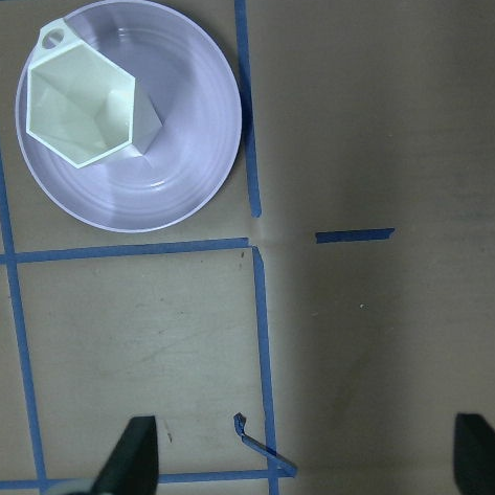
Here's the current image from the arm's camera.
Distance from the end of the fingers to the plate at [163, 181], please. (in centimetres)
33.2 cm.
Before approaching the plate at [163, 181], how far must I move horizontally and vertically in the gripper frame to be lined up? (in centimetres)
Left: 11.2 cm / up: 8.6 cm.
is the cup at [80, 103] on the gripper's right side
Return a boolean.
False
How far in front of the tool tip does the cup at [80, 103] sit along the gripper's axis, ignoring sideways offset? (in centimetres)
27.0 cm.
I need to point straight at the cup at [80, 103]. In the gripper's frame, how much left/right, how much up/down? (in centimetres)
Left: 17.5 cm / up: 15.2 cm.
